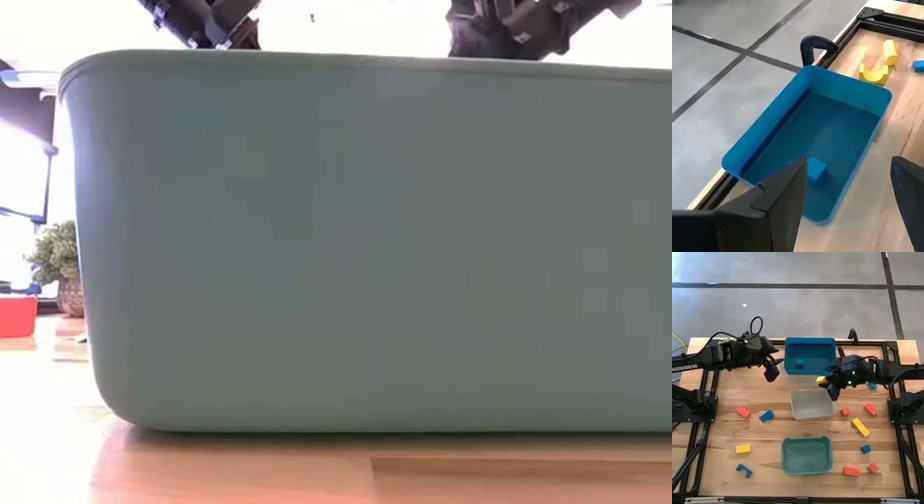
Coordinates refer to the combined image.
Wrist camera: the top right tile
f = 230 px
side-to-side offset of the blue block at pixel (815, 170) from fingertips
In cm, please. left 3.7 centimetres
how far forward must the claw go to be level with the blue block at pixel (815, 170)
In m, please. 0.214 metres
